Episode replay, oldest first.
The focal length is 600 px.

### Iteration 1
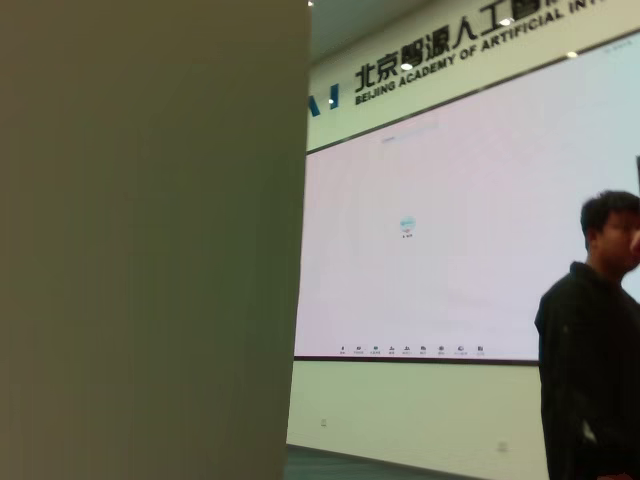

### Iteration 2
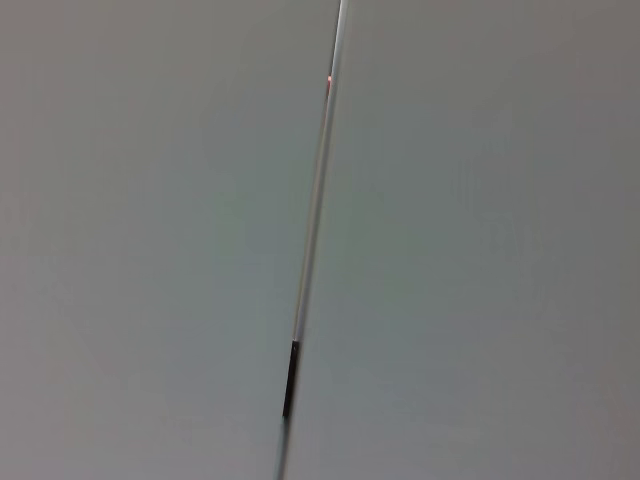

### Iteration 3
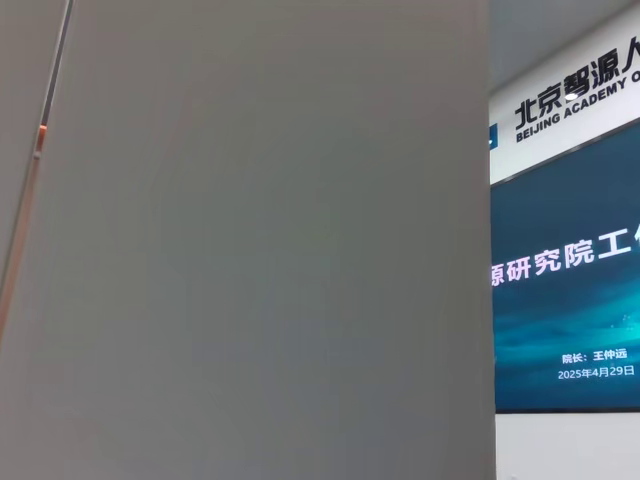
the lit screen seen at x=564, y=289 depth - 4.56 m
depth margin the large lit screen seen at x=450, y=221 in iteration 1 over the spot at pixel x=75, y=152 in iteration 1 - 4.37 m
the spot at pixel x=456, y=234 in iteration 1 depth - 4.72 m
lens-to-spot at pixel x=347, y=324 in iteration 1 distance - 5.39 m
